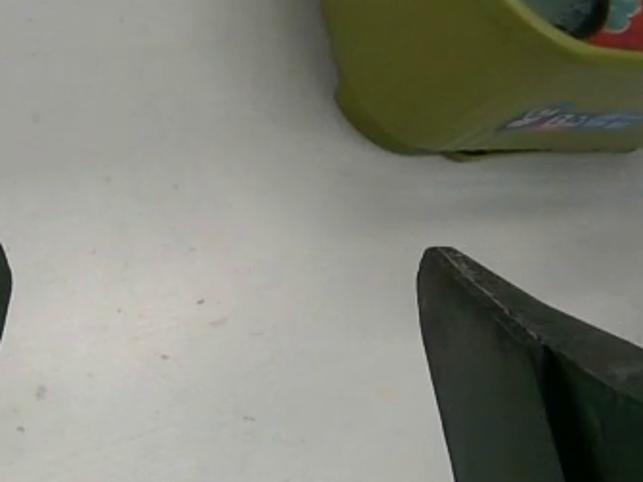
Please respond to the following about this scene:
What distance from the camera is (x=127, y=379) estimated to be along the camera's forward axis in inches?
15.16

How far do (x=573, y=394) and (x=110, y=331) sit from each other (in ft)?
1.10

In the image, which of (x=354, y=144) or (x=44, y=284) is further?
(x=354, y=144)

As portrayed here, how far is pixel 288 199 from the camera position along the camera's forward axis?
47.1 centimetres

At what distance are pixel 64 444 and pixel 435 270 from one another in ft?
0.91

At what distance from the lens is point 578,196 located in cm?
60.5

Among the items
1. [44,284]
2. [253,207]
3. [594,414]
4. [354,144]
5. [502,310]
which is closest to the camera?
[594,414]

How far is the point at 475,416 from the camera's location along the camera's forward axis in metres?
0.12

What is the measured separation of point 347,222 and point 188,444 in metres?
0.17

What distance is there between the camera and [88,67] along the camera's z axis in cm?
43.0

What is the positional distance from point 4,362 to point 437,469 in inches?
10.02

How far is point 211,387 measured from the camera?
0.41 m

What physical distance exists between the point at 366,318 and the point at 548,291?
0.16 m

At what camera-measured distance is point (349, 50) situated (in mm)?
499

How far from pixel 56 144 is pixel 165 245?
8.4cm

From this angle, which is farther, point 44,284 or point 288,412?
point 288,412

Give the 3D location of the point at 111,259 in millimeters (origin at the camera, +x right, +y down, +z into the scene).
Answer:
(-114, 10, 401)

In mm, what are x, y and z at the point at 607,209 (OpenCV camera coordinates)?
(223, -26, 616)

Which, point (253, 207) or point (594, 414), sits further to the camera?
point (253, 207)

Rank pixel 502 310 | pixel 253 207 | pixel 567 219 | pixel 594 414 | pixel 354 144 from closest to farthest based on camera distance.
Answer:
1. pixel 594 414
2. pixel 502 310
3. pixel 253 207
4. pixel 354 144
5. pixel 567 219

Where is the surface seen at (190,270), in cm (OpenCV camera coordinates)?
(-7.4, 1.7, 42.2)

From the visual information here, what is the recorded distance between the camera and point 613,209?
0.62m

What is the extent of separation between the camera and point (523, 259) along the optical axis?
553 mm
